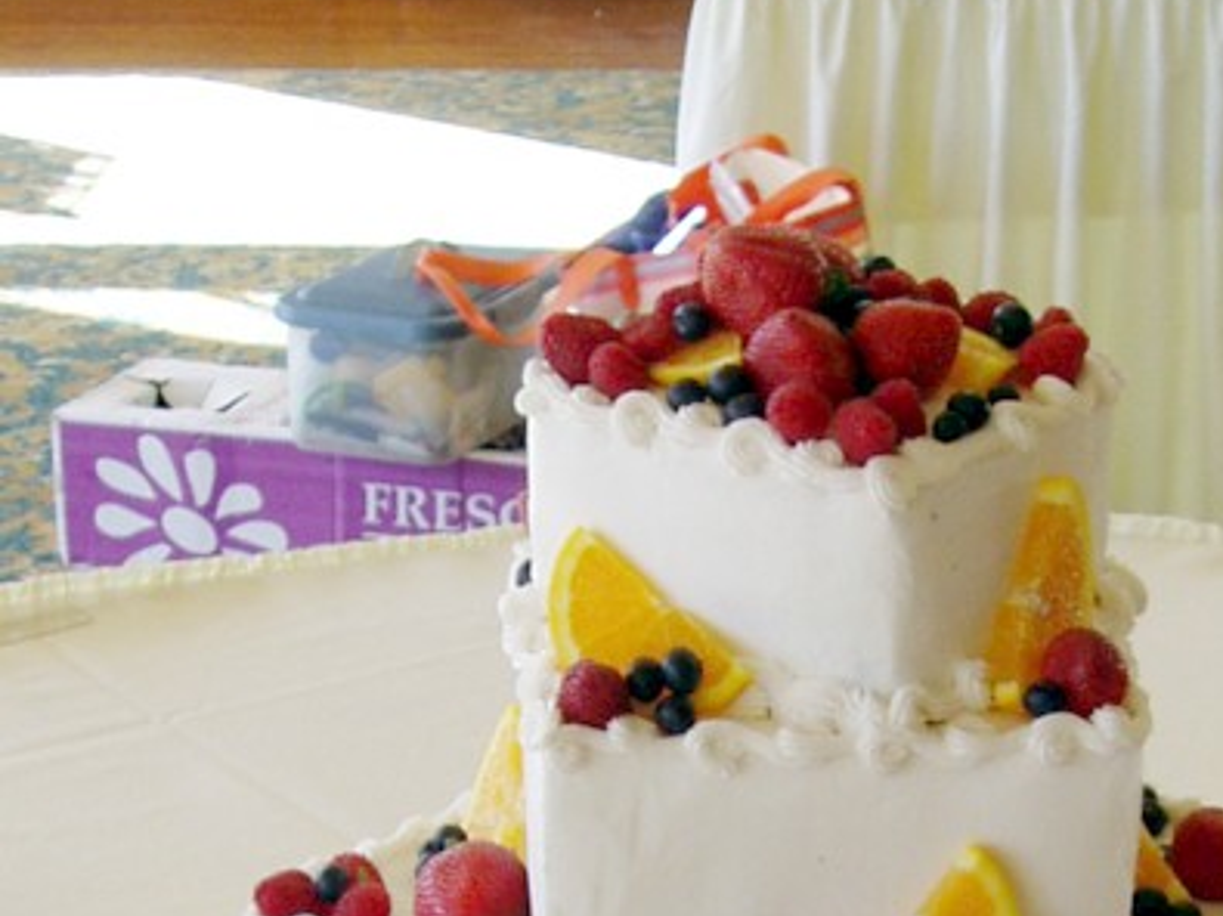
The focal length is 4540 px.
the plastic storage container z distance from camera: 2.40 metres.
the strawberry at pixel (x=469, y=902) camera distance: 1.58 metres.
closest between the orange slice at pixel (x=1041, y=586) and the point at (x=255, y=753): The orange slice at pixel (x=1041, y=586).
the point at (x=1178, y=35) distance from viewpoint: 2.71 metres.
